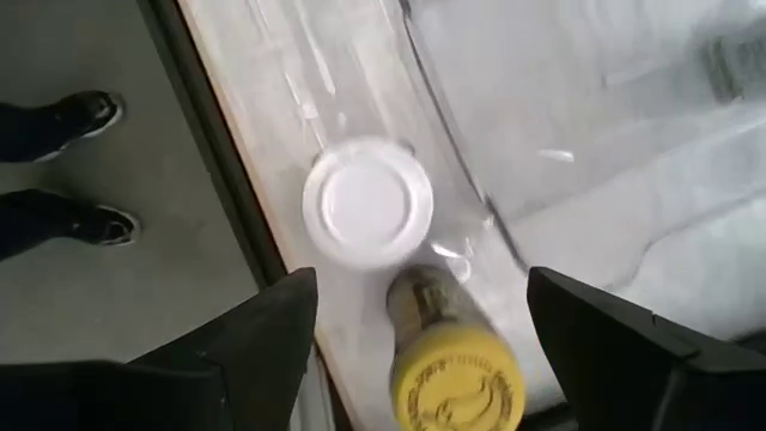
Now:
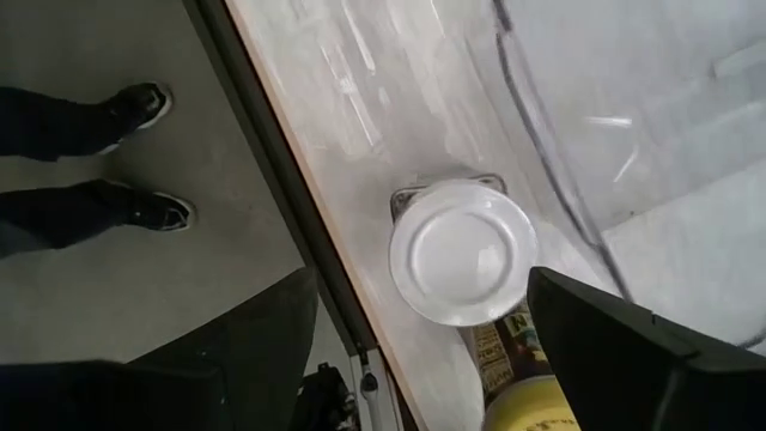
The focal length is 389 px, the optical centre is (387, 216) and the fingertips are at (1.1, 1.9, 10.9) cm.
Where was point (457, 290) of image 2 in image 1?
[364, 231]
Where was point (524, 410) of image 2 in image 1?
[427, 353]
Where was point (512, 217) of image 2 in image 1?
[412, 169]
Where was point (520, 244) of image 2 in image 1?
[418, 193]
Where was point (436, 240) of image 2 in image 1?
[344, 187]
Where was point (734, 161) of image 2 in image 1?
[624, 161]
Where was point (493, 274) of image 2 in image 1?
[395, 218]
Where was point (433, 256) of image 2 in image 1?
[342, 203]
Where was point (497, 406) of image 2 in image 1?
[403, 355]
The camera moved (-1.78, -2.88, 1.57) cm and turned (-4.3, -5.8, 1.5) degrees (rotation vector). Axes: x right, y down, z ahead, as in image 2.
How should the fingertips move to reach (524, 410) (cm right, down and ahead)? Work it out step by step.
Match in image 1: (427, 353)
Lens distortion: small
With the camera's turn undone = (427, 353) rotated by (4.3, 5.8, -1.5) degrees = (469, 321)
Shift in y = 321 − 410 = -89 px
Pixels from centre = 321 − 216 = 105 px
Depth = (focal length × move down − pixels from centre × move ahead) / shift = (389 × (-2.88) − 105 × 1.57) / (-89) = (-1120.32 − 164.85) / (-89) = -1285.17 / (-89) = 14.4 cm
Right of the camera = (x − centre x) × depth / focal length = (524 − 387) × 14.4 / 389 = 5.1 cm
Down from the camera = (y − centre y) × depth / focal length = (410 − 216) × 14.4 / 389 = 7.2 cm
Offset = (right, down, depth) − fingertips = (5.1, 7.2, 14.4) − (1.1, 1.9, 10.9) = (4.0, 5.3, 3.5) cm
Would the fingertips close on that exact spot? no
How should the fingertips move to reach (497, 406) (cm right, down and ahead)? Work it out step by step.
Match in image 1: (403, 355)
Lens distortion: small
With the camera's turn undone = (403, 355) rotated by (4.3, 5.8, -1.5) degrees = (445, 323)
Shift in y = 323 − 406 = -83 px
Pixels from centre = 323 − 216 = 107 px
Depth = (focal length × move down − pixels from centre × move ahead) / shift = (389 × (-2.88) − 107 × 1.57) / (-83) = (-1120.32 − 167.99) / (-83) = -1288.31 / (-83) = 15.5 cm
Right of the camera = (x − centre x) × depth / focal length = (497 − 387) × 15.5 / 389 = 4.4 cm
Down from the camera = (y − centre y) × depth / focal length = (406 − 216) × 15.5 / 389 = 7.6 cm
Offset = (right, down, depth) − fingertips = (4.4, 7.6, 15.5) − (1.1, 1.9, 10.9) = (3.3, 5.7, 4.6) cm
Would the fingertips close on that exact spot? no
